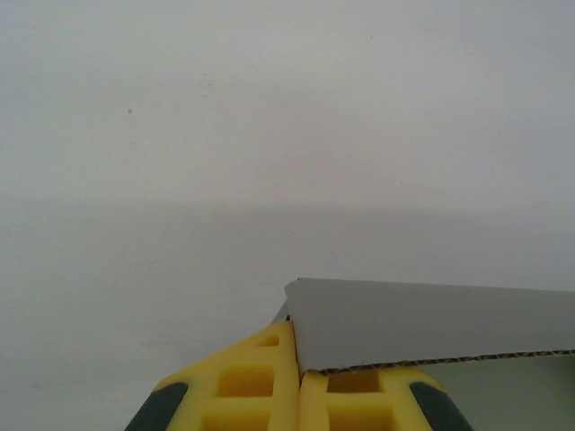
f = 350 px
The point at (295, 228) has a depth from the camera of 209 millimetres.
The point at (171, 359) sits 168 millimetres from the camera.
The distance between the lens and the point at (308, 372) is 67 millimetres.
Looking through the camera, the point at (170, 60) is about 233 millimetres away.
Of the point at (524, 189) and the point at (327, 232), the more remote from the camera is the point at (524, 189).
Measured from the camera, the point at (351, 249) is 213 millimetres away.
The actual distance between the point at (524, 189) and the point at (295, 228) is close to 188 millimetres.
